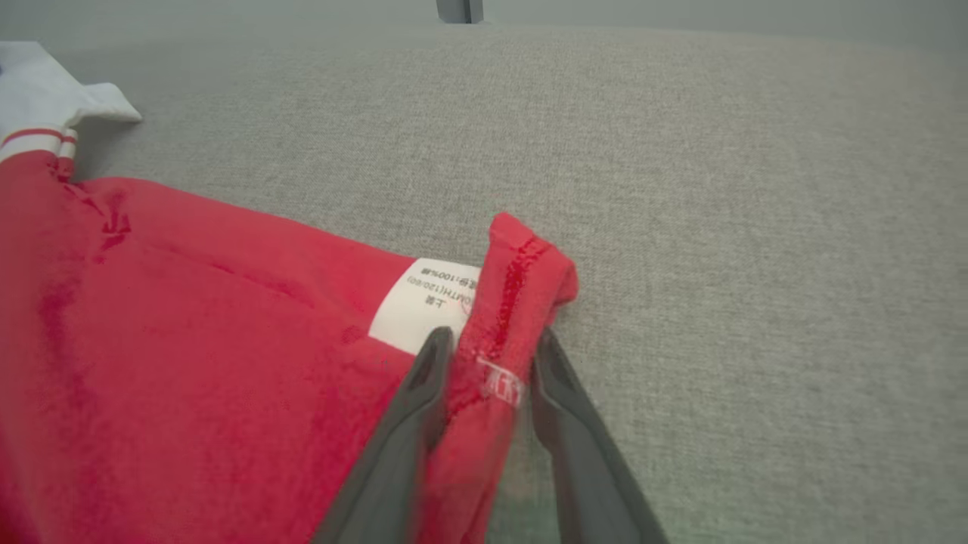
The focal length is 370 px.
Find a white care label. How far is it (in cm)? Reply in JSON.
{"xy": [428, 303], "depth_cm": 10.1}
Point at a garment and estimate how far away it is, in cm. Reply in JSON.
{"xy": [200, 378], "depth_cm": 10.1}
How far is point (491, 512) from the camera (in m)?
0.089
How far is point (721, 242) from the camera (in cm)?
12.7
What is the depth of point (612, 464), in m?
0.064
